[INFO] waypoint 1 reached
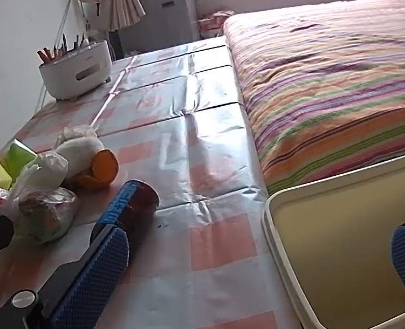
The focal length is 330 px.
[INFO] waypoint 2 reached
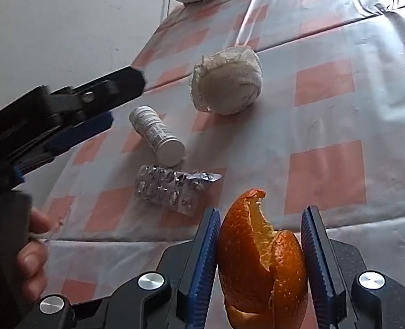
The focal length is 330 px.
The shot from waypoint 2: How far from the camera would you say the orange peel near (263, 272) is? approx. 97 mm
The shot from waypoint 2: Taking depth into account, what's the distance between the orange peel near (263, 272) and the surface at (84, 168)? approx. 382 mm
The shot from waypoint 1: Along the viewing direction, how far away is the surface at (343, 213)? approx. 312 mm
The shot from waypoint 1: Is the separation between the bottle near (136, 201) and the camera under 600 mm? yes
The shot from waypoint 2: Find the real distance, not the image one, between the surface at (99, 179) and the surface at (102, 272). approx. 138 mm
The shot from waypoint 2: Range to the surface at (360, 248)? approx. 168 mm
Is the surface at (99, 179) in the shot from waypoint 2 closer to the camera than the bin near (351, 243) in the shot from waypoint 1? no
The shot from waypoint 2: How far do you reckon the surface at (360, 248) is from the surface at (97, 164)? approx. 339 mm
